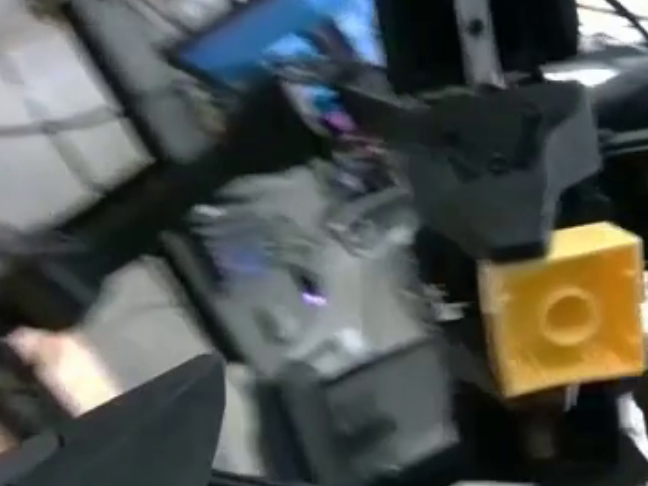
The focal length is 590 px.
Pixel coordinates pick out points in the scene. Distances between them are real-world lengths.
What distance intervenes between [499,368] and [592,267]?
29mm

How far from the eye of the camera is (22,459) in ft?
0.227

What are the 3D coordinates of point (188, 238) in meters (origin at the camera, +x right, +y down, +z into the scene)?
(-0.228, -0.006, 1.037)

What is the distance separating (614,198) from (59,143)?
294.7 cm

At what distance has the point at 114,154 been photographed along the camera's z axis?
3.204 metres

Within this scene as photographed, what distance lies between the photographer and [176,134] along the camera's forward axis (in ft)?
3.481

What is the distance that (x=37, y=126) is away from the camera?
2706 mm

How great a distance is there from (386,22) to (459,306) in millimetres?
100

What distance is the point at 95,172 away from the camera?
2.947 metres

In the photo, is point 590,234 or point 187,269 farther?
point 187,269

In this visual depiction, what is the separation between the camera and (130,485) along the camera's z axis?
7.6 centimetres

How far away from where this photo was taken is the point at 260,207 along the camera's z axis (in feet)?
4.670

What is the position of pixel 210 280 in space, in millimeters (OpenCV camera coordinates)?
(-192, 66, 1040)

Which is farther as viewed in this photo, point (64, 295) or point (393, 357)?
point (393, 357)

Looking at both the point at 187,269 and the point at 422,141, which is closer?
the point at 422,141

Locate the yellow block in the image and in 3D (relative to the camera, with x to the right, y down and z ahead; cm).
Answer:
(564, 311), at (5.1, 1.4, 12.0)

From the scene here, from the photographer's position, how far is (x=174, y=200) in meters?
0.580

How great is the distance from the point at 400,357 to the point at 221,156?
5.786 ft
